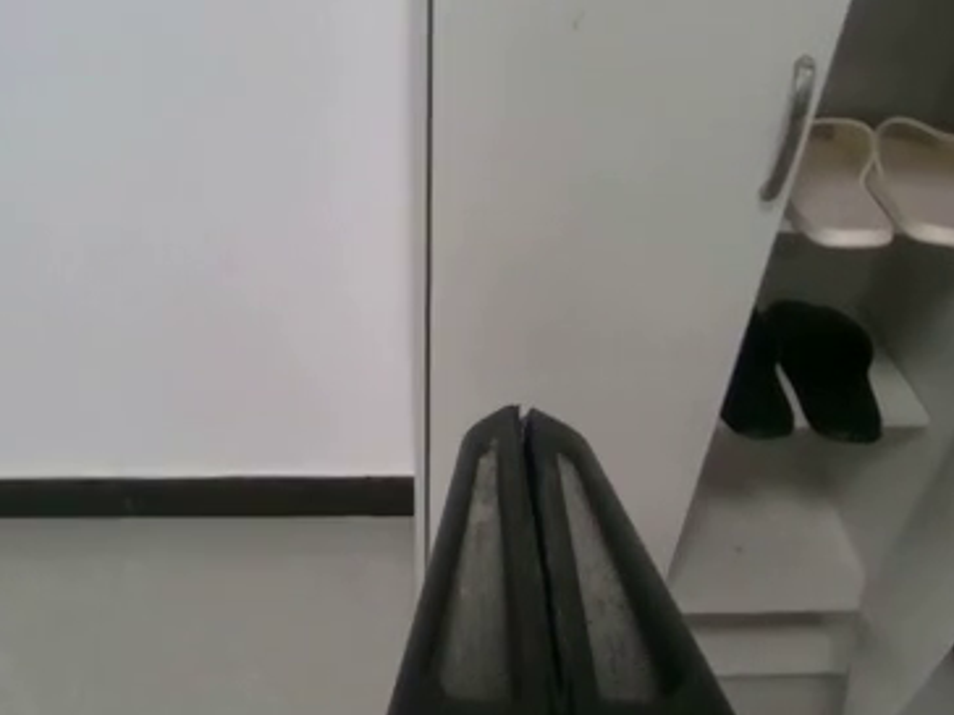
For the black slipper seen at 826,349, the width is 10.2cm.
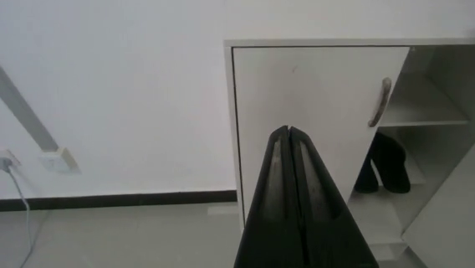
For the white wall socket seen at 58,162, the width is 9.8cm.
